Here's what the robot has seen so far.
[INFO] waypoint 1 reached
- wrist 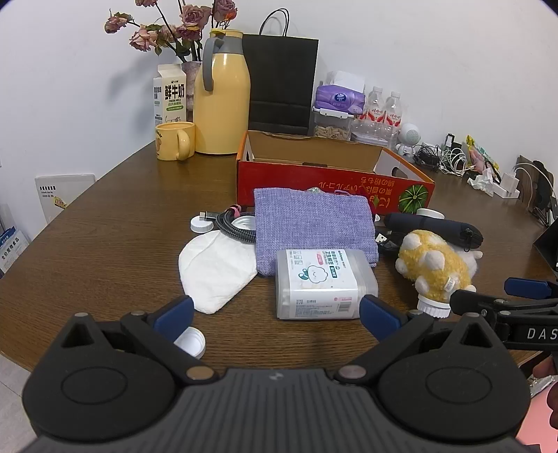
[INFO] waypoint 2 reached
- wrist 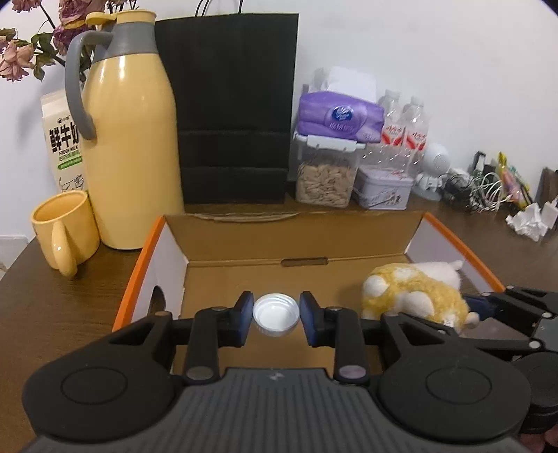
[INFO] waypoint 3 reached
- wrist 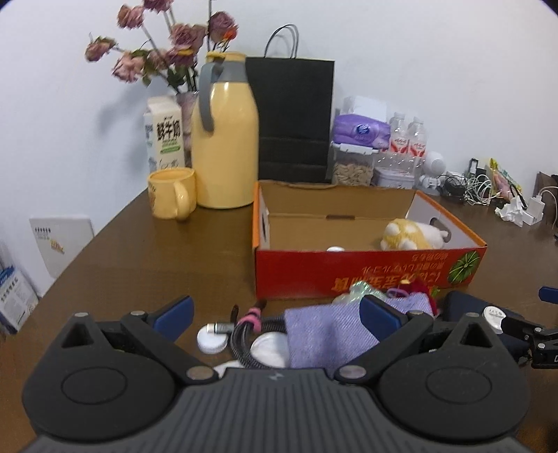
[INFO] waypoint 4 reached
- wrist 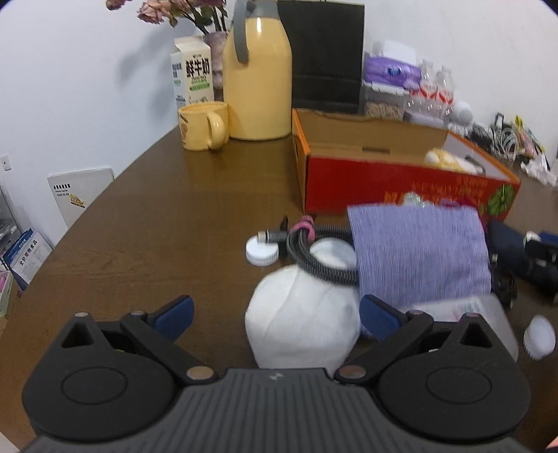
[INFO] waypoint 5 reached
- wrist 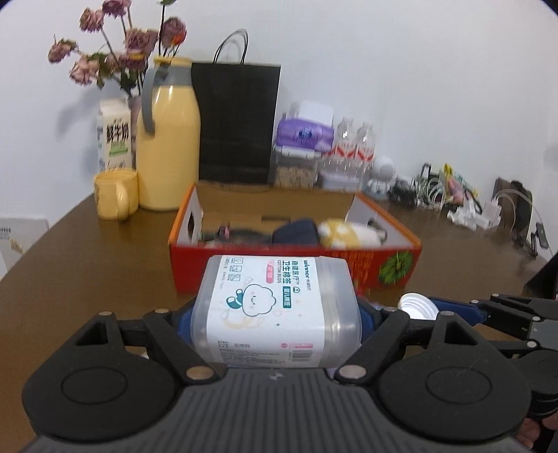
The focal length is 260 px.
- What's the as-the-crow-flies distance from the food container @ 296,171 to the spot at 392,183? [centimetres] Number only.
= 36.5
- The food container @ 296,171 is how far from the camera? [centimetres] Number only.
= 62.6
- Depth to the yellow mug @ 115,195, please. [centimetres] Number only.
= 40.8
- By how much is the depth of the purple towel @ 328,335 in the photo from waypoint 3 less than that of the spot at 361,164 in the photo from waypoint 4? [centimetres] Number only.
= 5.6
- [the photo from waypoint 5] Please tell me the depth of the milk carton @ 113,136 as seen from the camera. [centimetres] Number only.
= 47.5
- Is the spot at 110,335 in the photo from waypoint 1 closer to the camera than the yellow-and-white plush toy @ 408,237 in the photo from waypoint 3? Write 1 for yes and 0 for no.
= 1
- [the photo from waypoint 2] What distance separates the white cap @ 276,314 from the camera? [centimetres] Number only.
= 13.5
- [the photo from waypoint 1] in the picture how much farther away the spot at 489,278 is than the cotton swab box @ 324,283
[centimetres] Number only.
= 8.5
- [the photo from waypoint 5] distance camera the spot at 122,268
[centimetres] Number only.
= 31.3
